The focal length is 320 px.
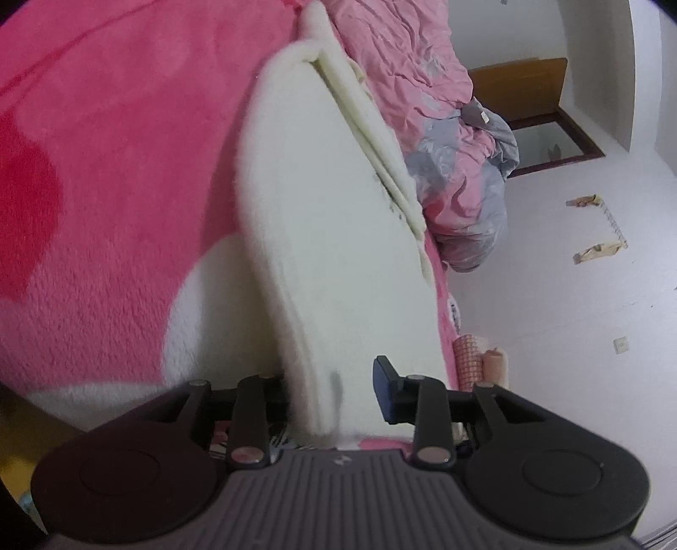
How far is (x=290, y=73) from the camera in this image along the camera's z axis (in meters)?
0.198

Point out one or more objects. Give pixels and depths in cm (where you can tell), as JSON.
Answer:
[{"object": "pink fleece blanket", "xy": [105, 178], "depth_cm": 7.6}, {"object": "white fleece garment", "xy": [339, 254]}]

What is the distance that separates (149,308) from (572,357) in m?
1.871

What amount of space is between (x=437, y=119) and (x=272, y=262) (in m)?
0.817

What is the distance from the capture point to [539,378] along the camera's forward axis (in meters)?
1.416

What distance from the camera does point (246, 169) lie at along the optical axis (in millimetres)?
129

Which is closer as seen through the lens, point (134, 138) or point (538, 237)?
point (134, 138)

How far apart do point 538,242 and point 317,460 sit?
7.042 ft

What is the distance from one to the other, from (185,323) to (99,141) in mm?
72

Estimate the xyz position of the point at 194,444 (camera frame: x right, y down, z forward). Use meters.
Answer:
(-0.033, 0.035, 0.060)

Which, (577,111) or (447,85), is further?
(577,111)

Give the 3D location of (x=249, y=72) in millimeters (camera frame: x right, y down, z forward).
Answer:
(-58, -140, 161)

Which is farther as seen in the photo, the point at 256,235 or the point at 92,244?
the point at 256,235

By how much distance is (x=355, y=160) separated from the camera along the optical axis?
306 millimetres

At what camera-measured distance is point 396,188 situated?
0.450m

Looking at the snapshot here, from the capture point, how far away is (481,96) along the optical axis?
2.063 metres

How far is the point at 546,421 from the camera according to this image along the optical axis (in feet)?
0.213

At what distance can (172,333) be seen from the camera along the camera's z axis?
0.098 m
